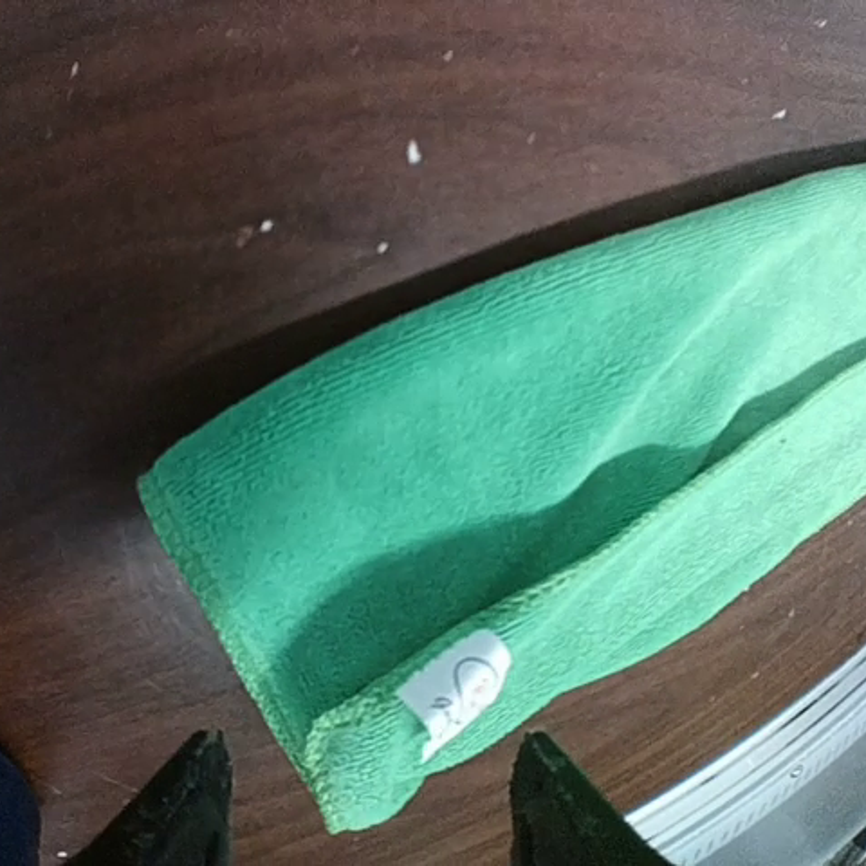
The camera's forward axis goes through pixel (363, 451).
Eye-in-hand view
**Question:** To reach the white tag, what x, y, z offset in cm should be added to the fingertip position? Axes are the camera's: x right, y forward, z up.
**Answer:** [2.0, 3.0, 0.2]

